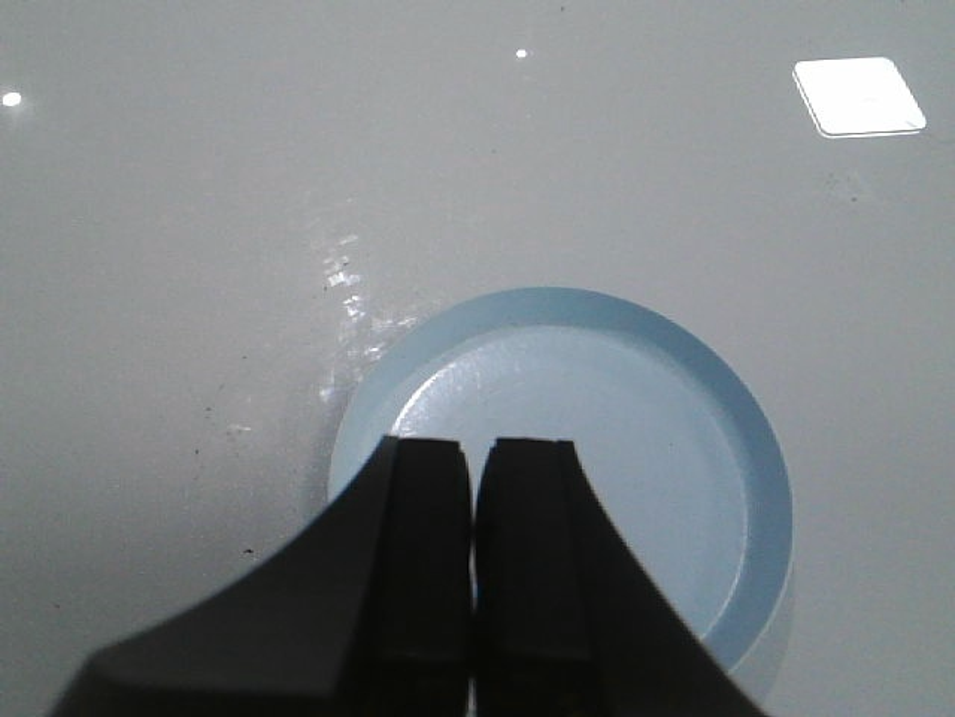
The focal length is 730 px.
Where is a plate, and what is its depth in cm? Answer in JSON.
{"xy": [582, 366], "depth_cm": 34.8}
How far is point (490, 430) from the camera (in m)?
0.329
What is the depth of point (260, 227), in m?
0.396
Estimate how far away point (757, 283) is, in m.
0.374
